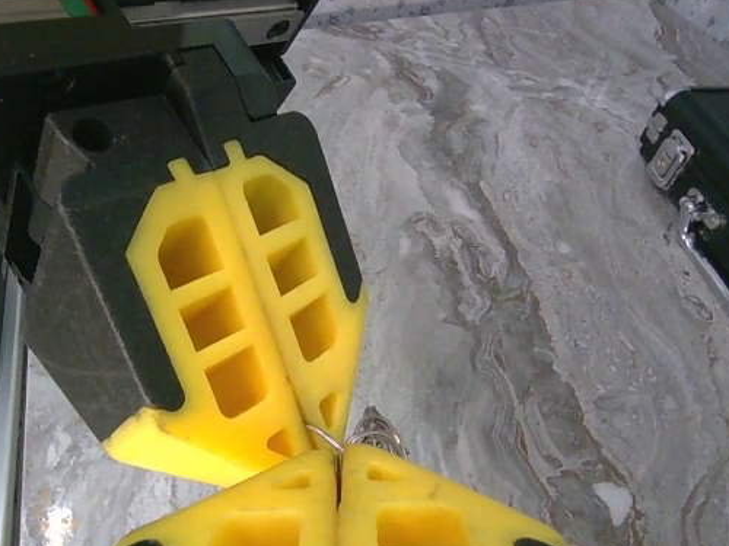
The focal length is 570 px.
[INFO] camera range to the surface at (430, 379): 13.4 inches
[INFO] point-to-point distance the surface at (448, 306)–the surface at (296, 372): 11.1 inches
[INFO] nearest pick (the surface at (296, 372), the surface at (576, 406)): The surface at (296, 372)
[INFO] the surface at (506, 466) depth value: 12.2 inches
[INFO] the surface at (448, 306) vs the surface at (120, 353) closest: The surface at (120, 353)
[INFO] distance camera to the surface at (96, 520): 10.8 inches
